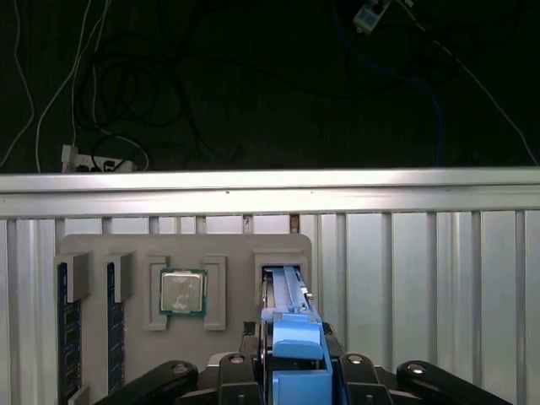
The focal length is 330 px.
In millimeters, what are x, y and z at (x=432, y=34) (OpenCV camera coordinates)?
(552, -588, 1122)

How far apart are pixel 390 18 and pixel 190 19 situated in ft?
2.20

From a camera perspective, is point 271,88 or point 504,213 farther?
point 271,88

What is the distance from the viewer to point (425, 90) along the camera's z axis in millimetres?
1127

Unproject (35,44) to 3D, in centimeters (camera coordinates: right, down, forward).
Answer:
(-78.4, -54.3, 110.1)

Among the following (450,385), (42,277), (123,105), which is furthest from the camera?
(123,105)

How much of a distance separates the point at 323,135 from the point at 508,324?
2.929 ft

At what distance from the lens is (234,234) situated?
0.921ft

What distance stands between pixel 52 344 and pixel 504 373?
397mm

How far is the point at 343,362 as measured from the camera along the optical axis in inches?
4.17

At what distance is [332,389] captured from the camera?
0.11 metres

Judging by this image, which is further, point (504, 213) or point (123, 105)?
point (123, 105)

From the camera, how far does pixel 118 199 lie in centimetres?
28.3

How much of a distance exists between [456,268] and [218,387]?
10.47 inches

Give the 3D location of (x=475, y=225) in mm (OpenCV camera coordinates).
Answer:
(181, 17, 292)

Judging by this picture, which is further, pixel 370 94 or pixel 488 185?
pixel 370 94

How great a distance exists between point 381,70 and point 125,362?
45.07 inches

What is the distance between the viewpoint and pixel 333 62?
3.652 ft

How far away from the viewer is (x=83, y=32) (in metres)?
1.10

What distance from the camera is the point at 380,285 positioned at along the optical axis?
290 millimetres

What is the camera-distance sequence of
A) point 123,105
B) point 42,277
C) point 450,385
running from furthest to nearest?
point 123,105
point 42,277
point 450,385

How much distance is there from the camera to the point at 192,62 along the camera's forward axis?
1.10 m

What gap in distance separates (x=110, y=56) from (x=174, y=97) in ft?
0.83
